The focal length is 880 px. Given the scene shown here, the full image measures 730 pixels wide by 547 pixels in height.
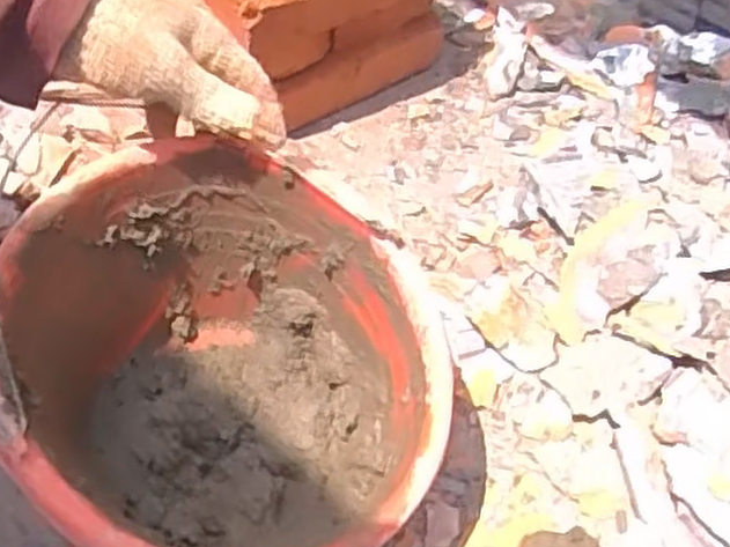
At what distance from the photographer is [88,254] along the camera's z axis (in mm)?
513

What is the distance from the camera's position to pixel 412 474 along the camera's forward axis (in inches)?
16.94

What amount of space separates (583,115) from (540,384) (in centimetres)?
28.9

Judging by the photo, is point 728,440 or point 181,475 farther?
point 728,440

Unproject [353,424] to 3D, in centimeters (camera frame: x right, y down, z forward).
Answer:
(-0.7, 9.2, 53.6)

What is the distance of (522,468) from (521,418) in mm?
36

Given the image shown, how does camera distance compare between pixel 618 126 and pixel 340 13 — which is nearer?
pixel 340 13

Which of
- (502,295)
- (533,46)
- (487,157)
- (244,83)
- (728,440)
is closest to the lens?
(244,83)

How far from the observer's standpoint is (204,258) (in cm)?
57.1

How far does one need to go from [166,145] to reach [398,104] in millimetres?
350

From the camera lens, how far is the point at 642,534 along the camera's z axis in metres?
0.56

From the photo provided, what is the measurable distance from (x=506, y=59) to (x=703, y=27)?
194mm

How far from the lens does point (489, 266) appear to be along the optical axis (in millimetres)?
693

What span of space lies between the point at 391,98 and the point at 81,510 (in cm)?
52.7

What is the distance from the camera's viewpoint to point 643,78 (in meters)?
0.80

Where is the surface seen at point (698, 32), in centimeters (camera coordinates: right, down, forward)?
(31.5, -22.8, 83.1)

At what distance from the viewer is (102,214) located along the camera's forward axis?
0.51m

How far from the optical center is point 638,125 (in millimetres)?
778

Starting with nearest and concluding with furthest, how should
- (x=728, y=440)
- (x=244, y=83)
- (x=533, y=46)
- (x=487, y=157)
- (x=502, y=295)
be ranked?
1. (x=244, y=83)
2. (x=728, y=440)
3. (x=502, y=295)
4. (x=487, y=157)
5. (x=533, y=46)

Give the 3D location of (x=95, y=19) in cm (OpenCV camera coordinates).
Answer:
(-13.3, -12.6, 42.8)

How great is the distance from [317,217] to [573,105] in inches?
14.90

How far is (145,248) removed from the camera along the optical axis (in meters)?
0.54
